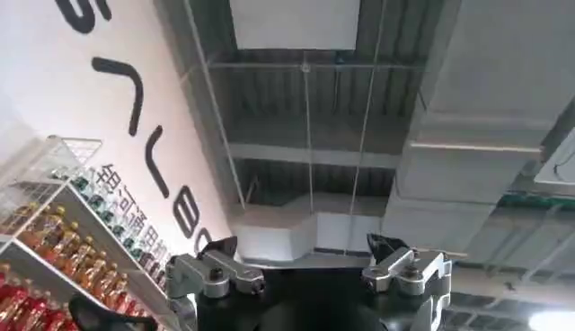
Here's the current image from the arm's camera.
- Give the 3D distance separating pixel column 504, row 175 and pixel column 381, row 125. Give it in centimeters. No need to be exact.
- I get 33 cm.
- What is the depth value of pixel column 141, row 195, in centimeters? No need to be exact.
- 56 cm from the camera.
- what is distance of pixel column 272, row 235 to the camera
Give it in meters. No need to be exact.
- Roughly 1.03 m from the viewpoint.
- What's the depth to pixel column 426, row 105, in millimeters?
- 556 mm, roughly.
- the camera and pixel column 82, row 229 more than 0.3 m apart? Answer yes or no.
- yes
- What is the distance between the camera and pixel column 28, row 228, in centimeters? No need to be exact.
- Roughly 31 cm from the viewpoint.
